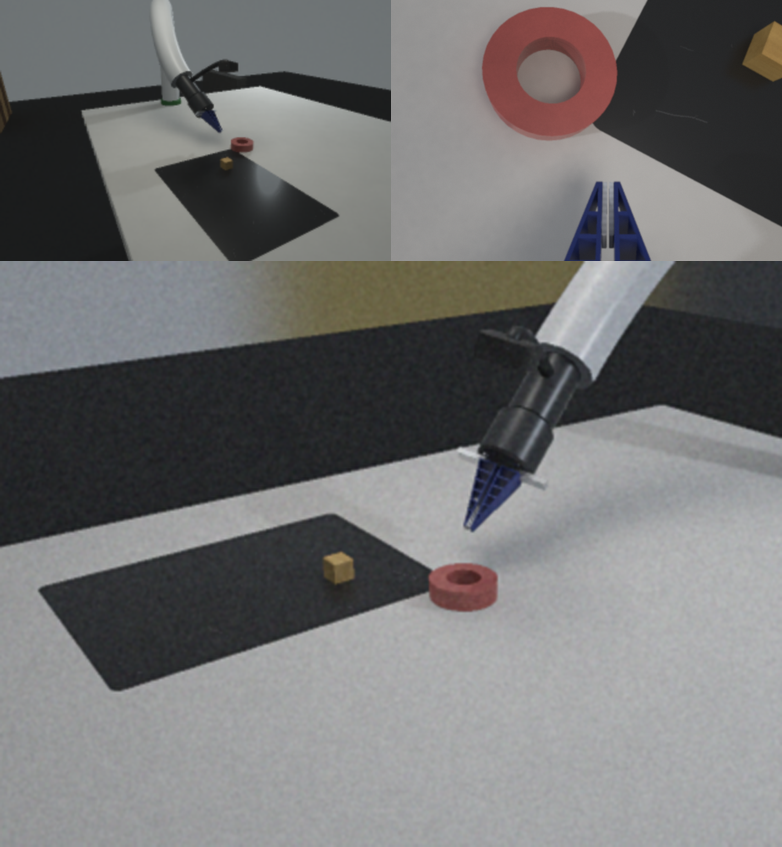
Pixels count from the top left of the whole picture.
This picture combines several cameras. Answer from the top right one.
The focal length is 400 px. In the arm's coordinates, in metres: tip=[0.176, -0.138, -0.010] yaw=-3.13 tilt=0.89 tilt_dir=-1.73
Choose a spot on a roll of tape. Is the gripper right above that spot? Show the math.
Roll of tape: pixel (562, 39)
Spot straight below the gripper: (590, 188)
Gap right in the picture: about -0.018 m
Gap up in the picture: about 0.069 m
Picture right, in the arm's axes = (cos(yaw), sin(yaw)) = (cos(-3.13), sin(-3.13)) = (-1.000, -0.012)
Picture up, in the arm's axes = (-sin(yaw), cos(yaw)) = (0.012, -1.000)
Move = gap right * picture right + gap up * picture up = -0.018 * (-1.000, -0.012) + 0.069 * (0.012, -1.000) = (0.019, -0.069) m
New position = tip + move = (0.176, -0.138) + (0.019, -0.069) = (0.195, -0.207) m
Distance to move = sqrt(0.019^2 + (-0.069)^2) = 0.072 m
Lined up (within 0.02 m)? 0.072 >= 0.02, so no
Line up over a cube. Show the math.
Cube: pixel (774, 52)
Spot straight below the gripper: (590, 188)
Gap right in the picture: about 0.093 m
Gap up in the picture: about 0.071 m
Picture right, in the arm's axes = (cos(yaw), sin(yaw)) = (cos(-3.13), sin(-3.13)) = (-1.000, -0.012)
Picture up, in the arm's axes = (-sin(yaw), cos(yaw)) = (0.012, -1.000)
Move = gap right * picture right + gap up * picture up = 0.093 * (-1.000, -0.012) + 0.071 * (0.012, -1.000) = (-0.092, -0.072) m
New position = tip + move = (0.176, -0.138) + (-0.092, -0.072) = (0.084, -0.210) m
Distance to move = sqrt((-0.092)^2 + (-0.072)^2) = 0.117 m
Lined up already (within 0.02 m)? 0.117 >= 0.02, so no
